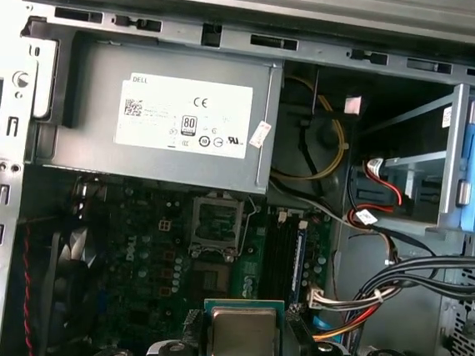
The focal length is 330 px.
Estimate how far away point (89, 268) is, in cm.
27.5
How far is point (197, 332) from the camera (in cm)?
13.1
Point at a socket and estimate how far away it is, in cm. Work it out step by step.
Position in the image: (216, 220)
Opposite edges: (191, 223), (240, 227)
Size in pixels = sqrt((240 - 191)^2 + (227 - 223)^2) = 49 px
Real size: about 5.0 cm
Depth = focal length * real size / size in pixels = 330 * 5.0 / 49 = 33.7 cm
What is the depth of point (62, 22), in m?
0.18
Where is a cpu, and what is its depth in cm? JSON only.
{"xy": [242, 339], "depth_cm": 15.1}
